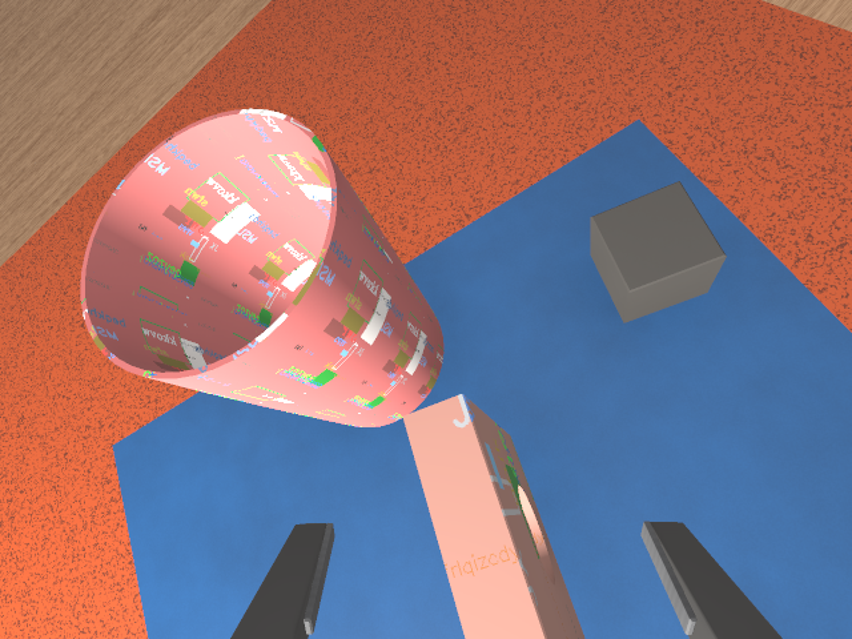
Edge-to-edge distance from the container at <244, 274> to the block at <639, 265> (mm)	82
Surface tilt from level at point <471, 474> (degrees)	0
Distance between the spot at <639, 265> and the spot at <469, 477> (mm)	120
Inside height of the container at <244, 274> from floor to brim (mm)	131
